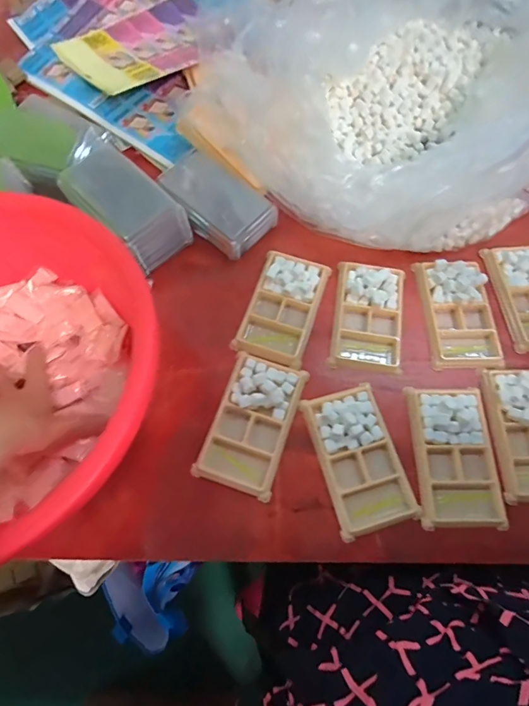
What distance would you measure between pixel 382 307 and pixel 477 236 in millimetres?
174

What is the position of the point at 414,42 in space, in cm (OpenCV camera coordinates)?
(21.9, -45.4, 57.9)

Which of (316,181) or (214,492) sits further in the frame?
(316,181)

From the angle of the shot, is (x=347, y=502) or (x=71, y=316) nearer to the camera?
(x=347, y=502)

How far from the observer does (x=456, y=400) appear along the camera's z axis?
0.400 m

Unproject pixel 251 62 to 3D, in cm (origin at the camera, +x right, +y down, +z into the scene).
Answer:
(-1.6, -36.6, 50.0)

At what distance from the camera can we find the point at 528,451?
0.406m

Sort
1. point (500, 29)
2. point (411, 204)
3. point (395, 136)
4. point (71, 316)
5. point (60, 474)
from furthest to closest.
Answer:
point (500, 29), point (395, 136), point (411, 204), point (71, 316), point (60, 474)

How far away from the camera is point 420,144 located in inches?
22.52

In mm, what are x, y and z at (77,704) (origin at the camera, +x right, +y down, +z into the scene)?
(-426, 799, 900)

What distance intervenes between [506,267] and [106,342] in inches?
18.56

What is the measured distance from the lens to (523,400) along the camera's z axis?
411 millimetres

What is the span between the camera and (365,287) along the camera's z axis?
0.465m

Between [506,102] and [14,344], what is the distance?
26.75 inches

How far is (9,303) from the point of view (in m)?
0.432

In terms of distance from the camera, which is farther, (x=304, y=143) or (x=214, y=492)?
(x=304, y=143)

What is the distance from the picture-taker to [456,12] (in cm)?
59.0

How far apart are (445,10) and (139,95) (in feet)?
1.564

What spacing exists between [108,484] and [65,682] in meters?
0.885

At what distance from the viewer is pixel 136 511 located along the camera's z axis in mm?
375

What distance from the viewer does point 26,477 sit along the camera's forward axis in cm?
36.2

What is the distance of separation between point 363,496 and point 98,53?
2.297ft

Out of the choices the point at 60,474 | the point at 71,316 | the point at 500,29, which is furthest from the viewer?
the point at 500,29
